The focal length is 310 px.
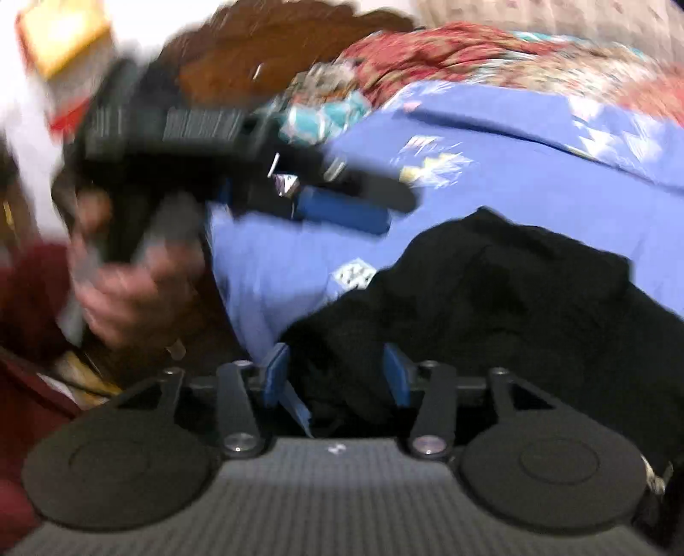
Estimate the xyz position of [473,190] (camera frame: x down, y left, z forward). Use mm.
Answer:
(-109, -184, 377)

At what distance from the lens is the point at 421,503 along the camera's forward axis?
0.040m

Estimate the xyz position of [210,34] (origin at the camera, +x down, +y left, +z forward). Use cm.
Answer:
(-74.7, 38.3, 72.1)

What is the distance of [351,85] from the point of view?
32.00 inches

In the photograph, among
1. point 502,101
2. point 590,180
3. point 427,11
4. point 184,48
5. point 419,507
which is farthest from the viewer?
point 427,11

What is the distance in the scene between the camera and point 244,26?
0.739 metres

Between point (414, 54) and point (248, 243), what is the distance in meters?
0.753

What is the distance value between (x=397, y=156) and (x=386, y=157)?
25mm

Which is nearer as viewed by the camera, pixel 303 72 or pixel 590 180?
pixel 590 180

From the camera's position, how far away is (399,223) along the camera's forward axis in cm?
36.3

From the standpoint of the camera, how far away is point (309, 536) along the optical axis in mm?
35

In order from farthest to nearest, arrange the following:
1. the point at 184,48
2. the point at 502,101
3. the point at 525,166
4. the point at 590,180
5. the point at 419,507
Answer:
1. the point at 184,48
2. the point at 502,101
3. the point at 525,166
4. the point at 590,180
5. the point at 419,507

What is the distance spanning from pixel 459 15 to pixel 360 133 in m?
0.949

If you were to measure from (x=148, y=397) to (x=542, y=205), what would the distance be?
40.0 centimetres

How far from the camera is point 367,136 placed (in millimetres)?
713

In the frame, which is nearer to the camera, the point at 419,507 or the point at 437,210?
the point at 419,507

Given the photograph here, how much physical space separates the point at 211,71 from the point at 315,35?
35.9 centimetres

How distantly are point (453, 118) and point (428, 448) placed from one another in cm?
66.0

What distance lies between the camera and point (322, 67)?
2.766 feet

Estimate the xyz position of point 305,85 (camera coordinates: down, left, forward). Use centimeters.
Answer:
(-56.3, 8.4, 82.4)

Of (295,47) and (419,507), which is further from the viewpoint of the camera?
(295,47)

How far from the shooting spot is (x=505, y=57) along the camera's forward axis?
575mm

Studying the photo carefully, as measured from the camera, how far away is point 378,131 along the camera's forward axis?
71.9 cm
